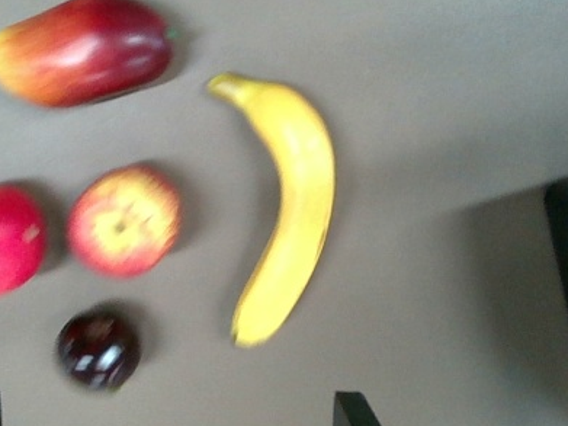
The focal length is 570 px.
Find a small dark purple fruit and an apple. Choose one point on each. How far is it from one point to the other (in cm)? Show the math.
Small dark purple fruit: pixel (99, 345), depth ≈ 39.2 cm
Apple: pixel (125, 221), depth ≈ 35.6 cm
Offset in the image plane ≈ 9.0 cm
Depth offset = 39.2 - 35.6 = 3.6 cm
Total distance = sqrt(offset in the image plane^2 + depth offset^2) = sqrt(9.0^2 + 3.6^2) = 9.7 cm
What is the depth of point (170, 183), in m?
0.412
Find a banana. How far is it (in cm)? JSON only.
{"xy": [286, 121], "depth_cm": 36.2}
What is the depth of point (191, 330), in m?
0.437
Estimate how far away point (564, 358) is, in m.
0.415
